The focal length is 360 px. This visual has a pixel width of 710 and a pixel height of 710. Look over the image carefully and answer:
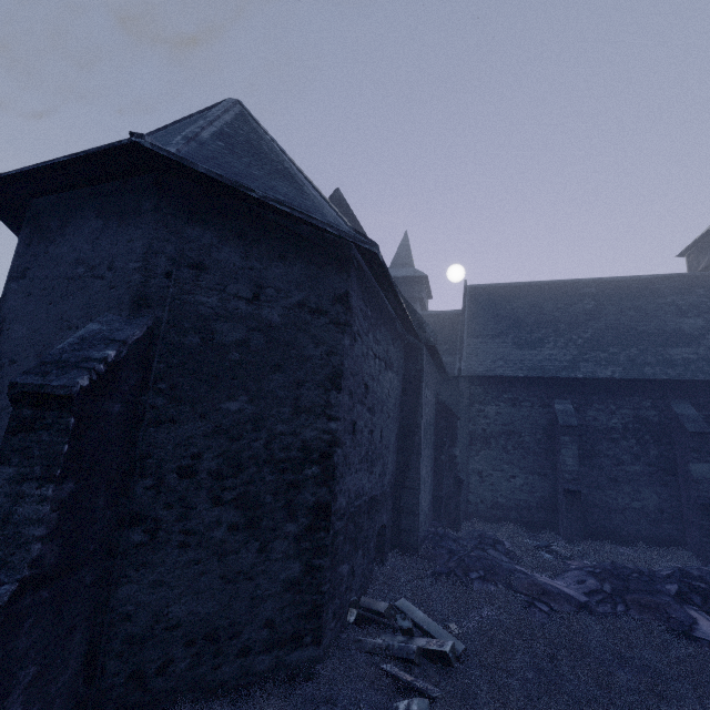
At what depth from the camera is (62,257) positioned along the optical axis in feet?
18.1

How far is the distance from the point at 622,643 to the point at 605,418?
1081 cm

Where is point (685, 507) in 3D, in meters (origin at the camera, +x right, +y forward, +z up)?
(12.74, 13.70, -5.89)

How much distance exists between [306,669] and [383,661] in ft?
3.82

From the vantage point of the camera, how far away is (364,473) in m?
7.58

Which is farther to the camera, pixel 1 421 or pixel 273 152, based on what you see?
pixel 273 152

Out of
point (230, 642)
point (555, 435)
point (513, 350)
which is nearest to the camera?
point (230, 642)

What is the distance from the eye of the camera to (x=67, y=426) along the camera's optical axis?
3.54 meters

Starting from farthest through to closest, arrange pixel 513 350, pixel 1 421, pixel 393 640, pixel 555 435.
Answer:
1. pixel 513 350
2. pixel 555 435
3. pixel 393 640
4. pixel 1 421

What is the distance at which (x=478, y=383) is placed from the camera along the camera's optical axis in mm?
17266

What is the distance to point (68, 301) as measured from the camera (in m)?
5.22

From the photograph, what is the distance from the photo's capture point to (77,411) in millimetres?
3645

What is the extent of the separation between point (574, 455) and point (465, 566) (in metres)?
8.13

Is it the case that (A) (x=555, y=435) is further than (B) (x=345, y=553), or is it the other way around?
(A) (x=555, y=435)

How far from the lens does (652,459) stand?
1451 cm

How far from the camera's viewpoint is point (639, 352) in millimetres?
16125

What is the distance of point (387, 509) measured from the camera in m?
10.2

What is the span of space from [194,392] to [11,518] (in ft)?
7.15

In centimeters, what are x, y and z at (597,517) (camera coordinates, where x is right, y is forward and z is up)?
(1000, 1464, -670)

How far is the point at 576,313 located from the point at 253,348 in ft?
61.4

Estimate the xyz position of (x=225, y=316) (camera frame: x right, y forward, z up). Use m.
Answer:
(-1.96, 5.39, 0.58)

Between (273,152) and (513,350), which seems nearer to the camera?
(273,152)

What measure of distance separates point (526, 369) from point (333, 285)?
1331cm
